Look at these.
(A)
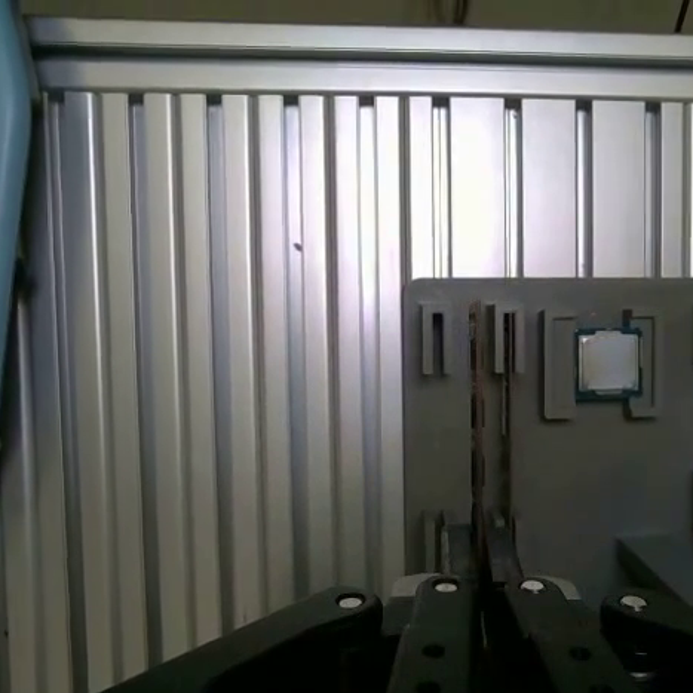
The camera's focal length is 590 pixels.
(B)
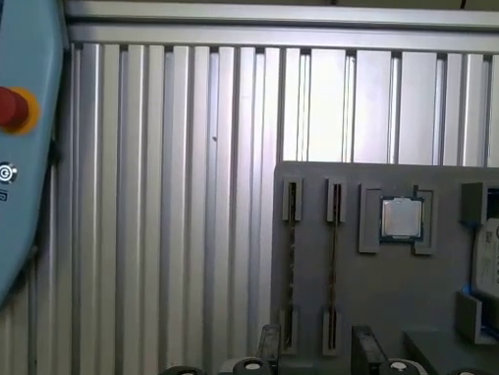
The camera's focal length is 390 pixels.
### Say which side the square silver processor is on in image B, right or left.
right

